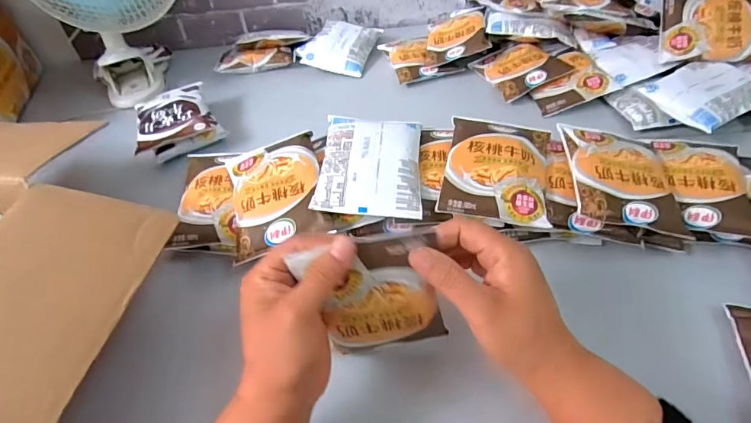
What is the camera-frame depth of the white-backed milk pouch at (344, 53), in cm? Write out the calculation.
Edge pixels: (295, 50), (366, 65)
True span across the line of sight ≈ 12.1 cm
Span in pixels = √((366 - 295)² + (65 - 50)²) = 73 px
Focal length ≈ 450 px
Distance = focal length × true span / span in pixels = 450 × 12.1 / 73 = 74.6 cm
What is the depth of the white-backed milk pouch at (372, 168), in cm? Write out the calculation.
Edge pixels: (309, 204), (422, 204)
True span across the line of sight ≈ 11.0 cm
Span in pixels = 422 - 309 = 113 px
Distance = focal length × true span / span in pixels = 450 × 11.0 / 113 = 43.8 cm
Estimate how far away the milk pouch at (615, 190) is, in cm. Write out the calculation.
Edge pixels: (558, 126), (688, 238)
True span across the line of sight ≈ 16.2 cm
Span in pixels = √((688 - 558)² + (238 - 126)²) = 172 px
Distance = focal length × true span / span in pixels = 450 × 16.2 / 172 = 42.4 cm
